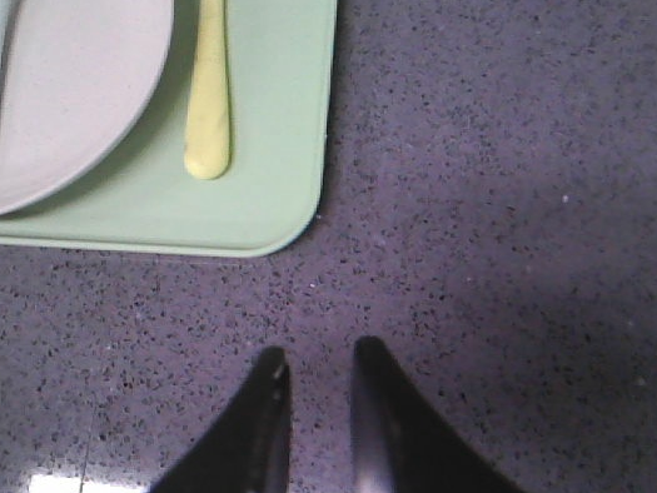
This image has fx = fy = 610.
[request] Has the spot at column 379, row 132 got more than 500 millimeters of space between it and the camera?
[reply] No
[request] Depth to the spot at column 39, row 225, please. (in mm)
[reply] 295 millimeters
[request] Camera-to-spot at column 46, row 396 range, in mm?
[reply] 282 millimeters
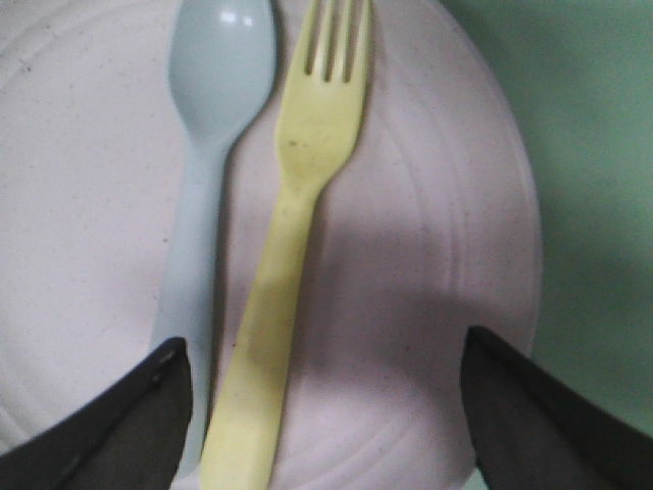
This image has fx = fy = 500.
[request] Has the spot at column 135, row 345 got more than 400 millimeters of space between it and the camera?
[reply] No
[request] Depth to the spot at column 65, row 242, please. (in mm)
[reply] 161 millimeters
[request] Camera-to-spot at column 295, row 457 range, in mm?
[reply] 160 millimeters
